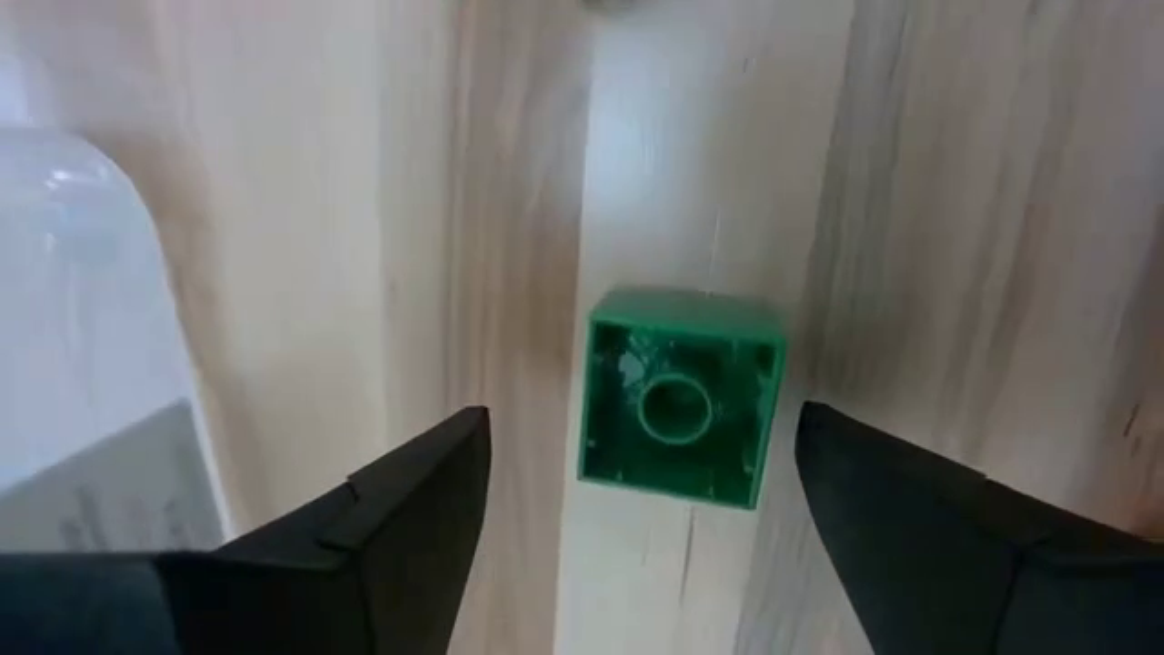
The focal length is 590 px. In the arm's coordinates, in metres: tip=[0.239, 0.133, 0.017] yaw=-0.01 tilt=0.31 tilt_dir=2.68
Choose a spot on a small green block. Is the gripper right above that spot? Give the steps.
Small green block: pixel (679, 395)
Spot straight below the gripper: (641, 435)
Offset right in the picture ≈ 0.007 m
Offset up in the picture ≈ 0.011 m
Picture right, in the arm's axes = (cos(yaw), sin(yaw)) = (cos(-0.01), sin(-0.01)) = (1.000, -0.010)
Picture up, in the arm's axes = (-sin(yaw), cos(yaw)) = (0.010, 1.000)
Move = offset right · picture right + offset up · picture up = 0.007 · (1.000, -0.010) + 0.011 · (0.010, 1.000) = (0.007, 0.011) m
Target = tip + move = (0.239, 0.133) + (0.007, 0.011) = (0.246, 0.144) m
Distance to move = √(0.007² + 0.011²) = 0.013 m
Lined up (within 0.02 m)? 0.013 < 0.02, so yes
